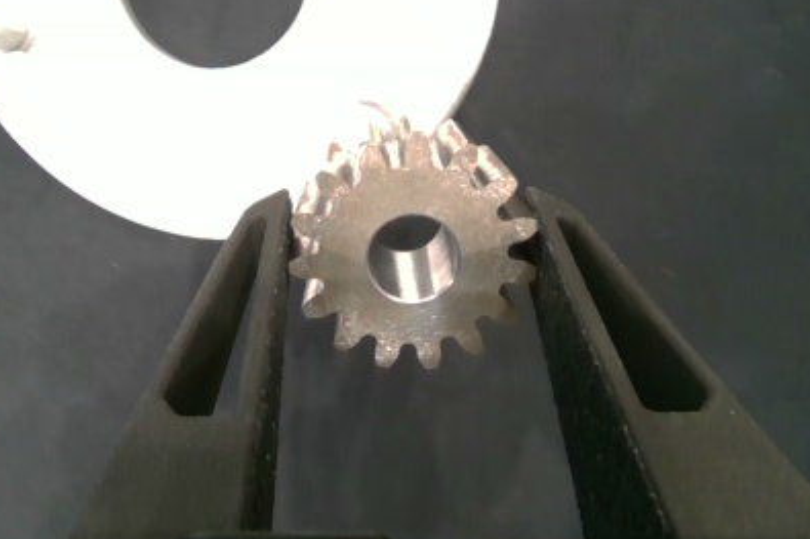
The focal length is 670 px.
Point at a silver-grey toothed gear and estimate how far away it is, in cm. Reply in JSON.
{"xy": [405, 263], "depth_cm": 11.9}
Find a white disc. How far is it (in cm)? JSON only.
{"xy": [173, 138], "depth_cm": 17.4}
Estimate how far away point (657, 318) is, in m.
0.089
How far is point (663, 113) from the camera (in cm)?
17.2
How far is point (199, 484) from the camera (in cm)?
6.8
